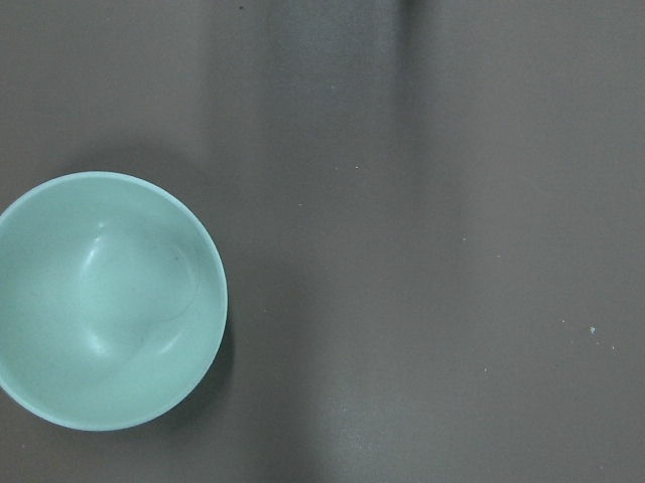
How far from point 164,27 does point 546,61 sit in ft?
0.803

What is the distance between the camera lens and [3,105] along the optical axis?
29.6 cm

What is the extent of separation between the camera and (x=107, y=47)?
0.296 metres

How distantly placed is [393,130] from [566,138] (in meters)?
0.111

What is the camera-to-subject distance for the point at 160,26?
297 millimetres

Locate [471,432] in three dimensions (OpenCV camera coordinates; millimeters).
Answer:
(94, 123, 299)

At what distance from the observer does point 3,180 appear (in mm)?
296

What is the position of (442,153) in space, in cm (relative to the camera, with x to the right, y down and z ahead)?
(7.6, -5.5, 29.8)

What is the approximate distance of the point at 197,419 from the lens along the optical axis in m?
0.298

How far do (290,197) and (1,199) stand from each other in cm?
18.5

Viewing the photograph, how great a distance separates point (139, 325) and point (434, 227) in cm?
19.6

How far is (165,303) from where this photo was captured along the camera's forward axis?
29.2 centimetres

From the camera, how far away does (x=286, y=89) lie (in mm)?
297

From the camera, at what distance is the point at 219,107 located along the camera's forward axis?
29.7 cm

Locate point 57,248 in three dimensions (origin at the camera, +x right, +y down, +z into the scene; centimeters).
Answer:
(-15.7, 0.5, 27.5)

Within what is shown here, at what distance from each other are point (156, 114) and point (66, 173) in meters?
0.069

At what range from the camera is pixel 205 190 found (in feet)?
0.976

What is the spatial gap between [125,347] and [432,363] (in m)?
0.193
